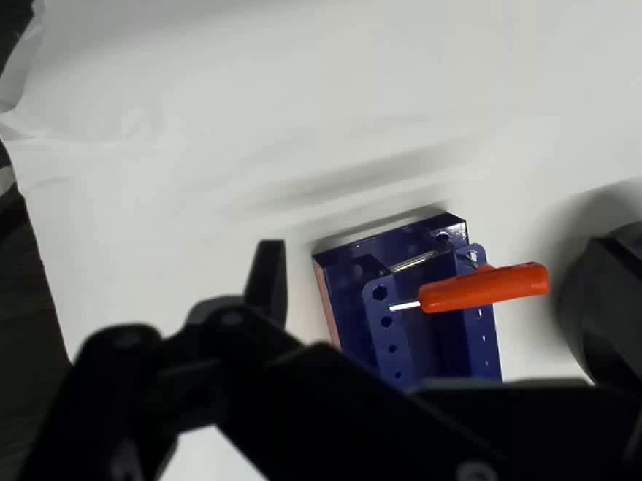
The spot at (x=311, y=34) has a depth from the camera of 37.7 cm.
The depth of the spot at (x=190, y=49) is 36.2 cm.
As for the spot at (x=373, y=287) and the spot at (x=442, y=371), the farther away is the spot at (x=442, y=371).
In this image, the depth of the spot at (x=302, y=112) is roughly 38.4 cm.
